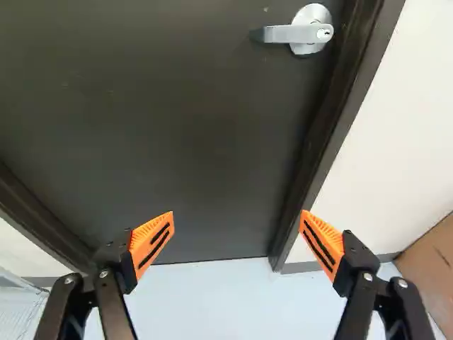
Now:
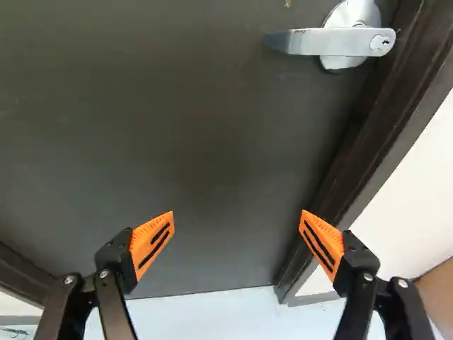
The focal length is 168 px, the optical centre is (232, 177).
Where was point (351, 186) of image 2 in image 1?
[320, 147]
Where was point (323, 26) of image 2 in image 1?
[290, 23]
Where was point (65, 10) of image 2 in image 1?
[116, 10]
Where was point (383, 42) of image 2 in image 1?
[325, 33]
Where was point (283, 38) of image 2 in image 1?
[261, 32]
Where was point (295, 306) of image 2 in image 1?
[286, 274]
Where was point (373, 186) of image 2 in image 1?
[335, 145]
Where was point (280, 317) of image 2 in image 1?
[273, 286]
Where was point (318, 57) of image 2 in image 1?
[289, 45]
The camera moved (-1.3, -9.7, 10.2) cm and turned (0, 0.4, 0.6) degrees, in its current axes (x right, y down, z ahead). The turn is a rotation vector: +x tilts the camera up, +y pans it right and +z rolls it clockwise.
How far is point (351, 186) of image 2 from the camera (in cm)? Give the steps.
Same point in image 1: (320, 147)
Lens distortion: small
With the camera's turn undone = (320, 147) rotated by (0, -0.4, -0.6) degrees = (318, 146)
Disparity in y = 146 - 186 = -40 px
Pixels from centre = 146 - 177 = -31 px
Depth = (focal length × move down - pixels from centre × move ahead) / disparity = (168 × (-9.7) - (-31) × 10.2) / (-40) = (-1629.6 - (-316.2)) / (-40) = -1313.4 / (-40) = 32.8 cm
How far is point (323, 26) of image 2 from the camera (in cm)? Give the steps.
Same point in image 1: (290, 23)
Lens distortion: small
With the camera's turn undone = (290, 23) rotated by (0, -0.4, -0.6) degrees = (287, 23)
Disparity in x = 287 - 323 = -36 px
Pixels from centre = 287 - 232 = 55 px
Depth = (focal length × move right - pixels from centre × move ahead) / disparity = (168 × (-1.3) - 55 × 10.2) / (-36) = (-218.4 - 561) / (-36) = -779.4 / (-36) = 21.6 cm
